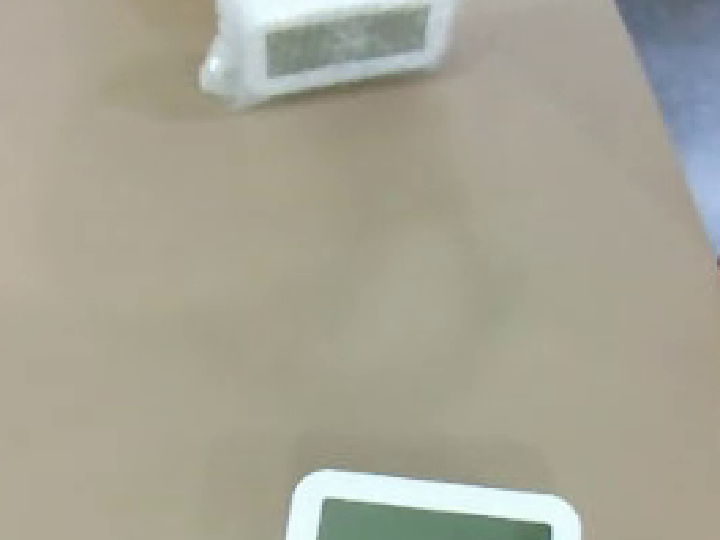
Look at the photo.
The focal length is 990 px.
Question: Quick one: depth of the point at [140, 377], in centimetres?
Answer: It's 53.7 centimetres away.

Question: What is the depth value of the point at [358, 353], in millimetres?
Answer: The camera is 550 millimetres from the point at [358, 353].

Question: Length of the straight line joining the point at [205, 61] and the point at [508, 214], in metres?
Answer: Roughly 0.239 metres in a straight line.

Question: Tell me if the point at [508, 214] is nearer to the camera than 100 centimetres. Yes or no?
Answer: Yes

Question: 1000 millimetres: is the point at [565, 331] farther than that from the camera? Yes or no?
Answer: No

